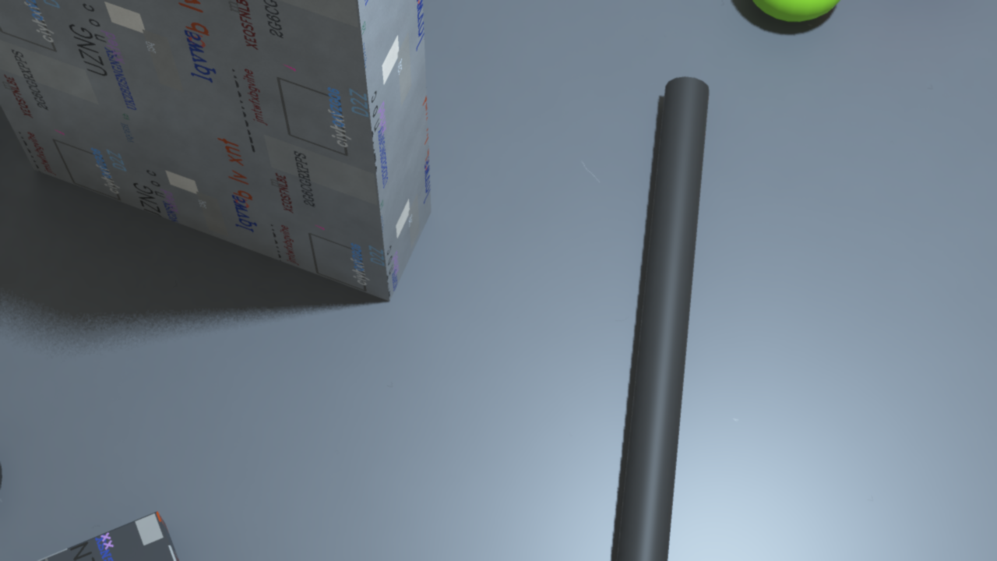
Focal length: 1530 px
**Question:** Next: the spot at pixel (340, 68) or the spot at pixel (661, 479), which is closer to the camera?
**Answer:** the spot at pixel (340, 68)

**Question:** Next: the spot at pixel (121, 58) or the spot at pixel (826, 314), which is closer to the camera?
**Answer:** the spot at pixel (121, 58)

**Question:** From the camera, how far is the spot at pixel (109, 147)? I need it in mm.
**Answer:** ~784 mm

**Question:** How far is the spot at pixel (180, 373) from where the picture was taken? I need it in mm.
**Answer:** ~803 mm

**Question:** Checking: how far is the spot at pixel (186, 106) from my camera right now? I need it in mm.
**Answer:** ~707 mm

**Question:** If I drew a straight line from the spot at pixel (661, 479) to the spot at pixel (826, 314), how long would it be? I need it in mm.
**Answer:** ~141 mm

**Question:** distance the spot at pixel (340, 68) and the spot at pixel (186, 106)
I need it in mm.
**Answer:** ~116 mm

